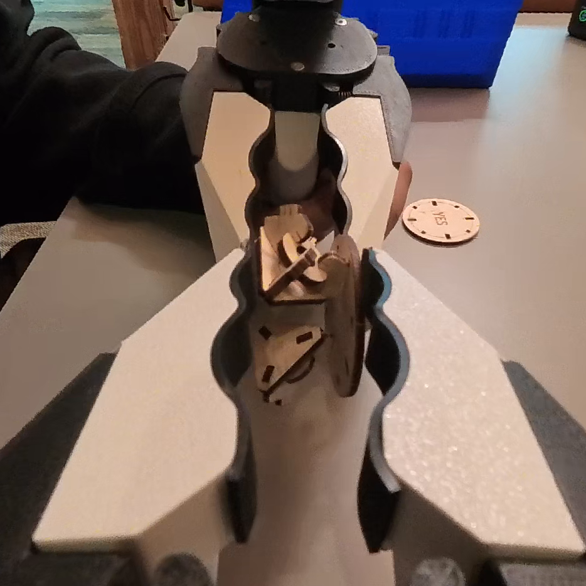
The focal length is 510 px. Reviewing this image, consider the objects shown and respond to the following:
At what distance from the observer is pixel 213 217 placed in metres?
0.18

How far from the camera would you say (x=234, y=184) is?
0.18m

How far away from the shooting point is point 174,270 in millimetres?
318

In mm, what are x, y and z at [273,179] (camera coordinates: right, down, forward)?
(-8, -55, 244)

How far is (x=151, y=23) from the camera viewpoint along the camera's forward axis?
6.028ft

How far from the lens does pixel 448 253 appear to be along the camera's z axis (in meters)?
0.33

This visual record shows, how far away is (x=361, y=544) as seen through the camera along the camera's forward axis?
0.636 ft

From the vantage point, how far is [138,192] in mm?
359

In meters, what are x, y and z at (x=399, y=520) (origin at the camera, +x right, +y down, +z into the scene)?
(0.015, 0.032, 0.071)

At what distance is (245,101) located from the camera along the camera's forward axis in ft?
0.69

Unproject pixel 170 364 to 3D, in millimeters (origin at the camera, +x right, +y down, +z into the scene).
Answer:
(-22, 13, 92)

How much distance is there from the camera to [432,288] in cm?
30.1
